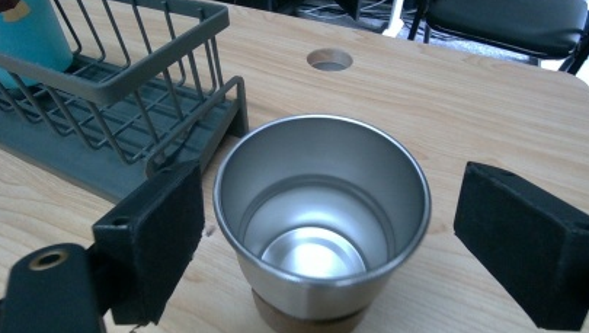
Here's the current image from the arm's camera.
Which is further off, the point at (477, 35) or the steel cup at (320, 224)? That would be the point at (477, 35).
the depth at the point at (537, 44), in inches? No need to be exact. It's about 29 inches away.
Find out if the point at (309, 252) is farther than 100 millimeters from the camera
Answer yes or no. yes
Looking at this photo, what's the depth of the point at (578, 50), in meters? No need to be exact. I'd say 0.74 meters.
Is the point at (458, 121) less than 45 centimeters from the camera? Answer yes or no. yes
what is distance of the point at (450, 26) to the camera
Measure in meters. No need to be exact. The depth is 0.84 meters.
